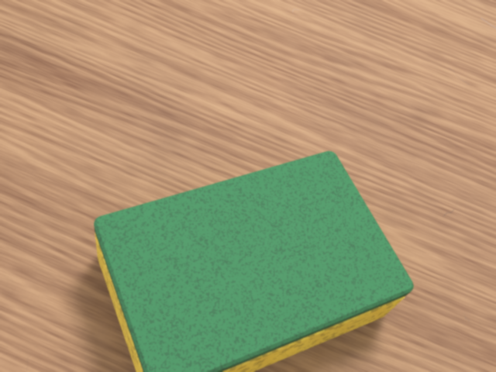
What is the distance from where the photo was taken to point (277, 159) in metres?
0.266

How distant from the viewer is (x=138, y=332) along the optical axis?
18.3 centimetres

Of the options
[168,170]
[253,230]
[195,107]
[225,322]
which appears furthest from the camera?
[195,107]

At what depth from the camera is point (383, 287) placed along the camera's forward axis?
20.6 cm

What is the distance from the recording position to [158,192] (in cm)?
24.6

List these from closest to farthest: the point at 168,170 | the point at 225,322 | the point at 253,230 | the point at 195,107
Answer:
the point at 225,322, the point at 253,230, the point at 168,170, the point at 195,107

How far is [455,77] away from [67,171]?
0.686 feet

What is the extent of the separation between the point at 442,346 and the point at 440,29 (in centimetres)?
18.9

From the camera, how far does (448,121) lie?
0.975 ft

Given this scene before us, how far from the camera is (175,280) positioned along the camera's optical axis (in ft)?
0.638

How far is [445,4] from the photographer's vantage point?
13.72 inches

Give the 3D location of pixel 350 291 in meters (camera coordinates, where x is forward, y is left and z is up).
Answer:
(0.204, -0.036, -0.037)

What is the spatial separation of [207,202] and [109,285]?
0.046 meters

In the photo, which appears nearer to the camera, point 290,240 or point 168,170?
point 290,240

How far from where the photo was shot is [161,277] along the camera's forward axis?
0.638 feet

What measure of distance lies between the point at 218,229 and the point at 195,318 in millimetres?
34

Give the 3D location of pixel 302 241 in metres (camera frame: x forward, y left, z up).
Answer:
(0.211, -0.020, -0.020)

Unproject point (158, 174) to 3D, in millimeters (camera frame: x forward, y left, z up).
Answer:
(250, 39, 5)

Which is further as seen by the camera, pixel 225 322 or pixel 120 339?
pixel 120 339

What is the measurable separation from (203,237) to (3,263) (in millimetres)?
78

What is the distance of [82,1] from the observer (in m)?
0.298

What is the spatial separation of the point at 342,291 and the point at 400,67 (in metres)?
0.156
